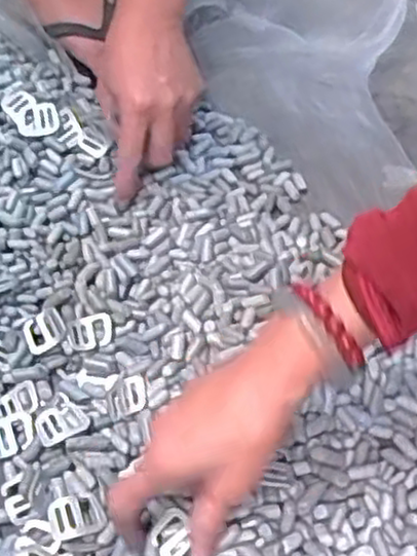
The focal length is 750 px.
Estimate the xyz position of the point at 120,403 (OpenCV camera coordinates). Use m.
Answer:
(-0.060, 0.085, 0.507)

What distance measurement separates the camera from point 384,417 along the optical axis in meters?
0.498

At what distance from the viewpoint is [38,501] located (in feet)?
1.538

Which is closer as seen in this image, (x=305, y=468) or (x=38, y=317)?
(x=305, y=468)

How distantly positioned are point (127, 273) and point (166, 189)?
0.089 meters

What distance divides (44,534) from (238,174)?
32.5 cm

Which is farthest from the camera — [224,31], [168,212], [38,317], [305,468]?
[224,31]

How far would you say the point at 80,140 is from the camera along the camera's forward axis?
612 millimetres

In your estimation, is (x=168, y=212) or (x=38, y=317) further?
(x=168, y=212)

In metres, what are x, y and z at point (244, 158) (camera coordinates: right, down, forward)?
(0.030, -0.101, 0.636)

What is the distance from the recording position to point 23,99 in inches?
24.06

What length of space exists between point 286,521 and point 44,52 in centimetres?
46.7

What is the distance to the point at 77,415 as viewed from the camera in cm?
49.9

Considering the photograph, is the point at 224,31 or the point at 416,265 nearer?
the point at 416,265

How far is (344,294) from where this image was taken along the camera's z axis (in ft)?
1.217

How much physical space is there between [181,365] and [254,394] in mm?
141

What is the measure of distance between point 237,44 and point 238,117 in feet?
0.293

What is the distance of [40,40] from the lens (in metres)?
0.692

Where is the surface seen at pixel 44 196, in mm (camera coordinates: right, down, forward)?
(-131, -65, 593)

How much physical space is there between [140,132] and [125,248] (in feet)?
0.292

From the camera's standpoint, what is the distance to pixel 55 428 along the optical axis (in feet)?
1.618

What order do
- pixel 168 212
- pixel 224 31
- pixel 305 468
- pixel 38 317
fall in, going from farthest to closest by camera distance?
pixel 224 31 → pixel 168 212 → pixel 38 317 → pixel 305 468

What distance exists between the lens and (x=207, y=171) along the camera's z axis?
0.630 metres
